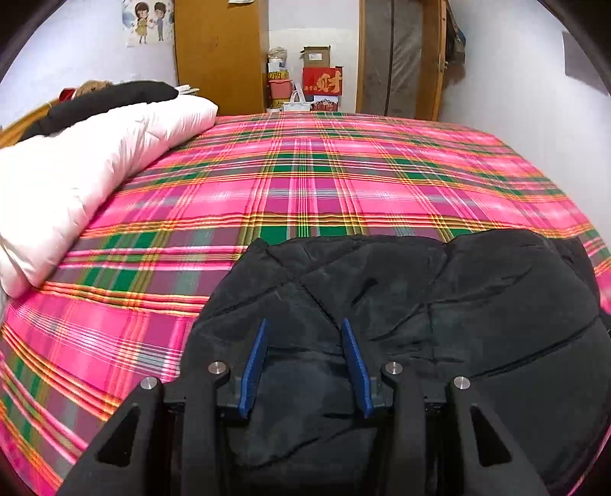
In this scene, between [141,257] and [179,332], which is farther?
[141,257]

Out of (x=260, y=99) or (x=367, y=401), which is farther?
(x=260, y=99)

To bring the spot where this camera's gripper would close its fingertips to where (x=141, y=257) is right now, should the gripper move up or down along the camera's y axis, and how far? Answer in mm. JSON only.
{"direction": "up", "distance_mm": 40}

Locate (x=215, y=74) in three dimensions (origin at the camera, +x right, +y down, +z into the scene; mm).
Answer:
(-758, -1655, 1464)

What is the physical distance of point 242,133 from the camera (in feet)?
2.179

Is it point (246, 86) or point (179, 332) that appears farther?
point (246, 86)

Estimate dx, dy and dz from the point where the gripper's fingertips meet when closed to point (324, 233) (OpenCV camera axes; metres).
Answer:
(0.028, -0.070, 0.159)

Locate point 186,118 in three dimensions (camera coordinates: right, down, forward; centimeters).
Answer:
(-37.4, -46.5, 58.7)

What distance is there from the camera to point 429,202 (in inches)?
13.62

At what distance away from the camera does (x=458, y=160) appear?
0.522 m

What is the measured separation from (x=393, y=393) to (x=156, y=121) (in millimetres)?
742

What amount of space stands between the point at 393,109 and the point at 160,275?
3157mm

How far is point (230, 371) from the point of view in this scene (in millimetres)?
73

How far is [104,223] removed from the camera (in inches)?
13.01

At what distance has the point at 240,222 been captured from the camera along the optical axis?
0.309m

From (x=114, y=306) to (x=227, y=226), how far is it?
18.6 cm

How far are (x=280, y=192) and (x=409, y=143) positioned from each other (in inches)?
19.58

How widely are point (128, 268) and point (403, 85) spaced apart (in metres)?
3.206

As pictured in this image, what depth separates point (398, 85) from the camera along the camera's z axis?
2083 millimetres

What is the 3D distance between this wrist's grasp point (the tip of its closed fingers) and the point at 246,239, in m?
0.179

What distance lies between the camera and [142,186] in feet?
1.401

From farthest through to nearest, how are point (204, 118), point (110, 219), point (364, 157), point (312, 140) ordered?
point (204, 118) → point (312, 140) → point (364, 157) → point (110, 219)

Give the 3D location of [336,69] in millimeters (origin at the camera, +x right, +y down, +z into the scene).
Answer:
(346, -1925, 1733)

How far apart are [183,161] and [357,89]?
2.379 metres

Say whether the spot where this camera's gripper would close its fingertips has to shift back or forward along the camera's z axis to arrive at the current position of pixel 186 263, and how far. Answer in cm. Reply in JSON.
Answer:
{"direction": "forward", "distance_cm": 12.9}

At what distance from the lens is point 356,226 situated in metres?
0.299

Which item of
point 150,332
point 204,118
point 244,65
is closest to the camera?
point 150,332
